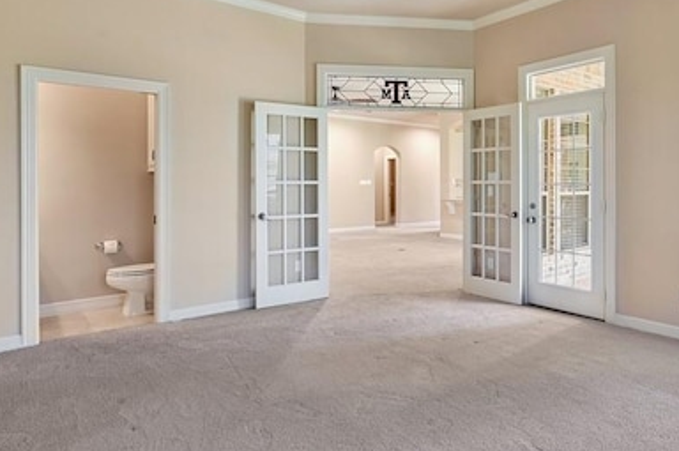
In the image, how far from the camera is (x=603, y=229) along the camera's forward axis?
4.22 meters

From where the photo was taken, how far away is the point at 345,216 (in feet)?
42.1

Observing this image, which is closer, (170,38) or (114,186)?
(170,38)

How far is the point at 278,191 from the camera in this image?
17.5ft

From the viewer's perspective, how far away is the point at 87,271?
5.61m

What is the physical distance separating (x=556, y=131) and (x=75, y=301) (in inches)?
195

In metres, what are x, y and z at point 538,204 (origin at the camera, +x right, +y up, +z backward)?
(1.95, 0.21, -4.84)

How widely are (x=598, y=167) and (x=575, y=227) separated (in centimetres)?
61

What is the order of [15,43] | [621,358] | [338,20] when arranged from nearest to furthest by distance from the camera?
[621,358] < [15,43] < [338,20]

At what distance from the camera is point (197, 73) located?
16.0 feet

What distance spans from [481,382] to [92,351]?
281 centimetres

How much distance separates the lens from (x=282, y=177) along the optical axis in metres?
5.33

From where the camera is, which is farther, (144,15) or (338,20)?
(338,20)

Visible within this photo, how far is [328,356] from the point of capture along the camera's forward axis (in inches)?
147

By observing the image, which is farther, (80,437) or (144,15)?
(144,15)

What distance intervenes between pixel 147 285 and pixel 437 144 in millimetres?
10826

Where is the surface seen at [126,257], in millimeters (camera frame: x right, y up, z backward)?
(-2161, -309, -5800)

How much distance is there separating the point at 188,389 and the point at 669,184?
146 inches

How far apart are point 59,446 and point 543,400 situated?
7.88 feet

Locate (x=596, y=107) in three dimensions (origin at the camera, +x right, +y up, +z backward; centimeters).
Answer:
(226, 104, -421)

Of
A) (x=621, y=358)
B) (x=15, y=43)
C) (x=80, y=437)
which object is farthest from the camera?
(x=15, y=43)

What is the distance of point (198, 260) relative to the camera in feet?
16.5

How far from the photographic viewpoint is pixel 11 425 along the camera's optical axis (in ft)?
9.61
